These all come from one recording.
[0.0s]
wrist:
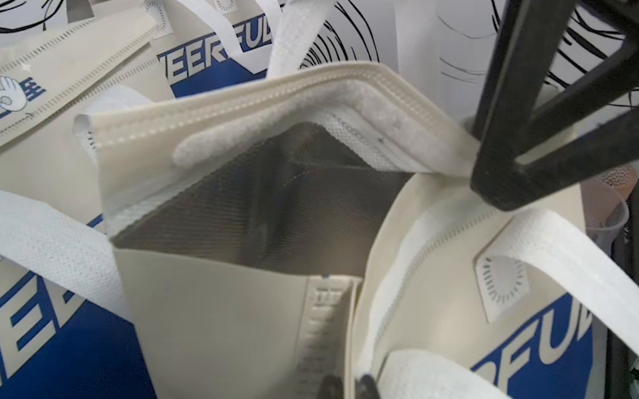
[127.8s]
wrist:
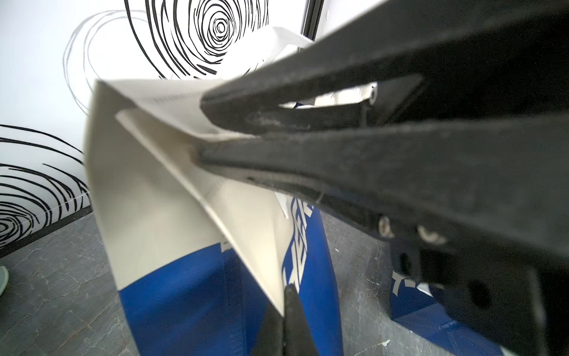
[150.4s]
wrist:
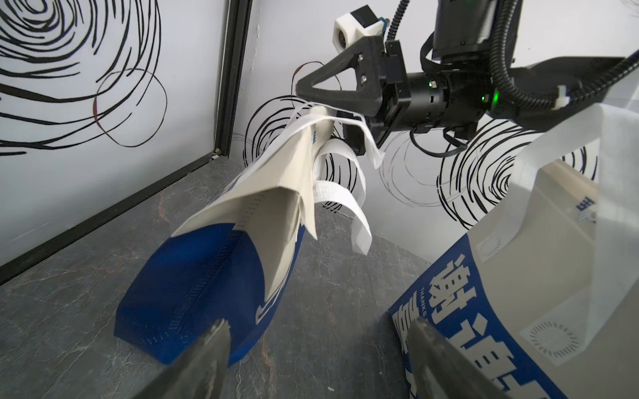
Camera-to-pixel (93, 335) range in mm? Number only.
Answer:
236
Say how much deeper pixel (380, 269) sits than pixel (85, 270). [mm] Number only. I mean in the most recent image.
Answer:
198
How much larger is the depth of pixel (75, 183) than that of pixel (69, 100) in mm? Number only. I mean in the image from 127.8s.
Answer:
59
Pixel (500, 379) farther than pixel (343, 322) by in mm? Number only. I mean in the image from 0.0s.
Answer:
51
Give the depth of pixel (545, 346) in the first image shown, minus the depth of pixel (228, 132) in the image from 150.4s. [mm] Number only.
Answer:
-419
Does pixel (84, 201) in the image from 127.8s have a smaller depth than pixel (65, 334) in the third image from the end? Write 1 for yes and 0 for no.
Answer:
0
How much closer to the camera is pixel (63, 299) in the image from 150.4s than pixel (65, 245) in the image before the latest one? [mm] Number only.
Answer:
75
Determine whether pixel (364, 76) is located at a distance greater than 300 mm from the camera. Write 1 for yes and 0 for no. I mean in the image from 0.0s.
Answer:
0
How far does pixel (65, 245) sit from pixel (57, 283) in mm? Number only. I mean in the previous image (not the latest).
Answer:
59
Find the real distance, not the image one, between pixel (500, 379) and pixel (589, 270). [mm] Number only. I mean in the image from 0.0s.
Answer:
51
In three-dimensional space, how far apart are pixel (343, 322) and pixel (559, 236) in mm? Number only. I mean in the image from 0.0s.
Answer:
100
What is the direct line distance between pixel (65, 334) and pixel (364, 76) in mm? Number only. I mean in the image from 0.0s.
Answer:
193
